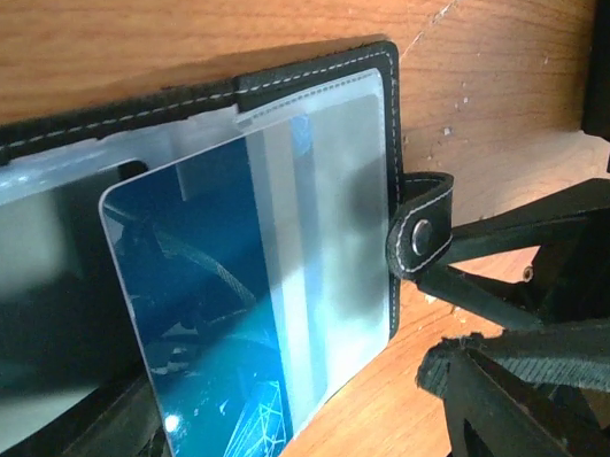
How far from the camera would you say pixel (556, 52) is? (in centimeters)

21.1 centimeters or so.

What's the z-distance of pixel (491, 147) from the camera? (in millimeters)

About 191 millimeters.

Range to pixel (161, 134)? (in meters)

It's roughly 0.082 meters from the lens.

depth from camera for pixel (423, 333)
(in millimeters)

It's roughly 197 millimeters from the lens.

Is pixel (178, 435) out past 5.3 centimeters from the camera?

Yes.

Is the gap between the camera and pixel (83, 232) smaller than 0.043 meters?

No.

